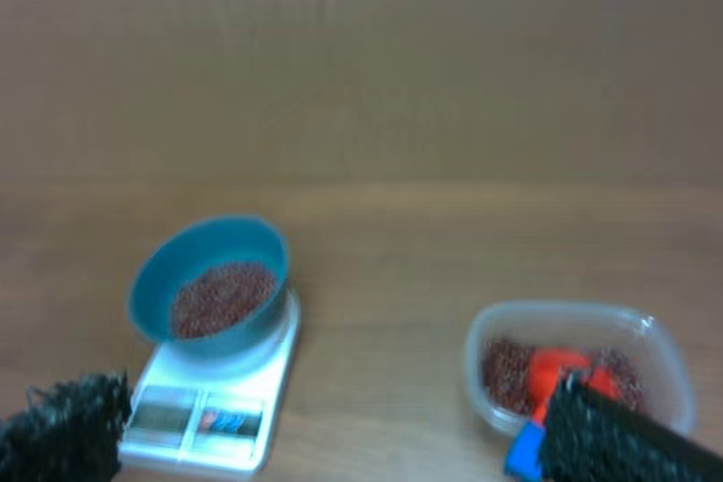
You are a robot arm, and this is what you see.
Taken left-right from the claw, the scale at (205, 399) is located 13.7 cm left.
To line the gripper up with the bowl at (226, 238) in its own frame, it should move 13.6 cm left and 14.0 cm down.
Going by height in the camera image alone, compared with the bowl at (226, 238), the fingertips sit lower.
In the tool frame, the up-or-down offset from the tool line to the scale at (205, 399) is 25.5 cm down.
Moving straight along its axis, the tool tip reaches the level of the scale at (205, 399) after 25.5 cm.
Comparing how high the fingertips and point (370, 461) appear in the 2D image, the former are higher.
